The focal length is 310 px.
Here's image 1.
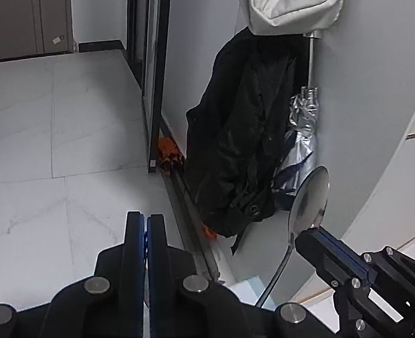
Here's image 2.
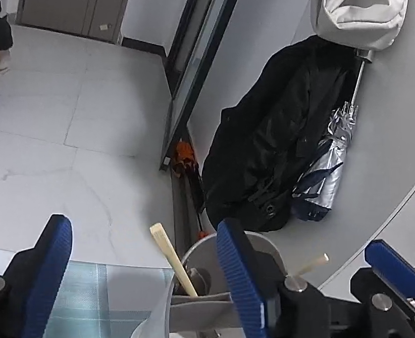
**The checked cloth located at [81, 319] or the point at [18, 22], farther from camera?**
The farther one is the point at [18, 22].

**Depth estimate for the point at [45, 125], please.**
Estimated at 116.8cm.

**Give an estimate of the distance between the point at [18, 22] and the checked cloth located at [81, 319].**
Estimated: 245.1cm.

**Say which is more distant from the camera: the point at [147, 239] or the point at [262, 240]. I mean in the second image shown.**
The point at [147, 239], by depth.

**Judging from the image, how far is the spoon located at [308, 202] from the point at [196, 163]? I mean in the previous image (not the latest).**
They're about 57.0cm apart.

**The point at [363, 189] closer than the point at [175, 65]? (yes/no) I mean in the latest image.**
yes

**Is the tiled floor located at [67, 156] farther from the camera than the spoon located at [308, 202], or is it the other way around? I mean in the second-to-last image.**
The farther one is the tiled floor.

